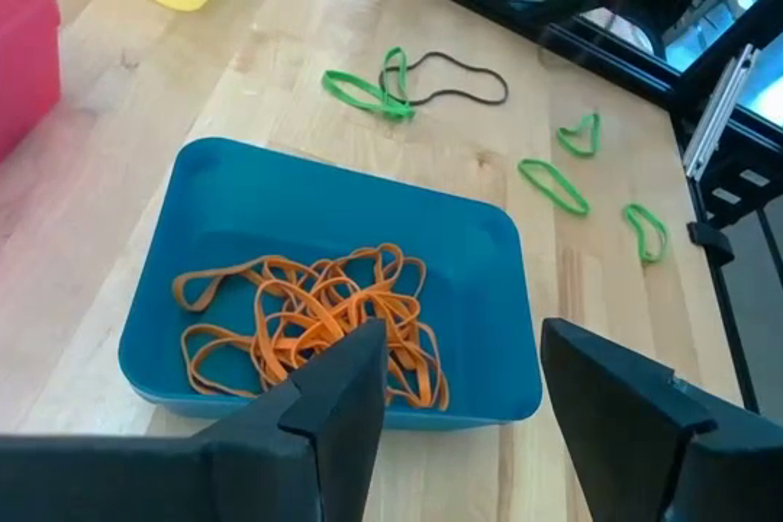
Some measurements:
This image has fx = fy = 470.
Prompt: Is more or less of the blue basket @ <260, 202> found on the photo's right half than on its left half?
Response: Less

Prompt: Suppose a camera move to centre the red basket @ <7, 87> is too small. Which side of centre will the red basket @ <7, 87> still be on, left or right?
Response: Left

